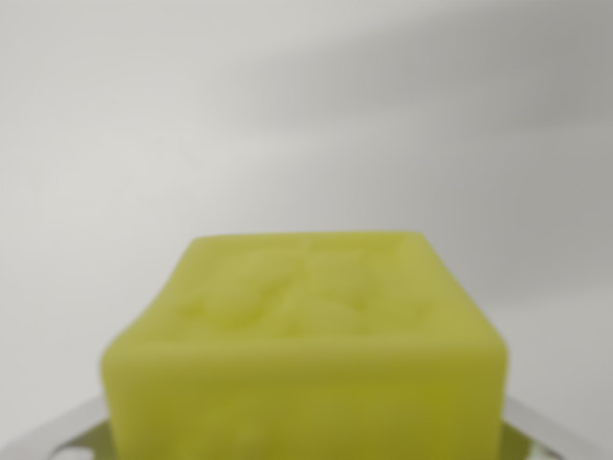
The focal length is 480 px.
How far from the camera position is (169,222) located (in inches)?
14.08

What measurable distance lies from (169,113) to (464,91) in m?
0.201

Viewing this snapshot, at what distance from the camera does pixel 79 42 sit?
0.321 metres

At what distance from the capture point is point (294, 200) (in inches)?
13.84

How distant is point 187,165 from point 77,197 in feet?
0.278

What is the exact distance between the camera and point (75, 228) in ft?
1.181

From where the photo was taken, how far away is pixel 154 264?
0.368 m

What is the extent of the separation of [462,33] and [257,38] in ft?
0.437

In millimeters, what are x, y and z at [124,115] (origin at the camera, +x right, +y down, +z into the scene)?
(-130, -80, 335)

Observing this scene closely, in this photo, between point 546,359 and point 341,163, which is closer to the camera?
point 341,163

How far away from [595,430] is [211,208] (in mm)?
363

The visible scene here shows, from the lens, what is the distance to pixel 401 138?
33.7 centimetres

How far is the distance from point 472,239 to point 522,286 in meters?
0.055

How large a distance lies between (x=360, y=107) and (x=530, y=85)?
113mm

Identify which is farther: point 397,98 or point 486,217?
point 486,217

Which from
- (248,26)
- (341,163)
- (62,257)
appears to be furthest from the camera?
(62,257)

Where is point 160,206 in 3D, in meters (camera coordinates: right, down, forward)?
(-0.112, -0.018, 0.354)

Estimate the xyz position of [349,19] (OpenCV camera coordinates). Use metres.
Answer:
(0.023, -0.137, 0.314)

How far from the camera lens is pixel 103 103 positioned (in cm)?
33.3

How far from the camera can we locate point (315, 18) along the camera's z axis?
0.314m

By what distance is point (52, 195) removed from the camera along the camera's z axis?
0.353 meters

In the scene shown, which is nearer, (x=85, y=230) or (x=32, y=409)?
(x=85, y=230)

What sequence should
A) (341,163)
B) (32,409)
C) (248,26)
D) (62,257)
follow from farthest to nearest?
(32,409)
(62,257)
(341,163)
(248,26)
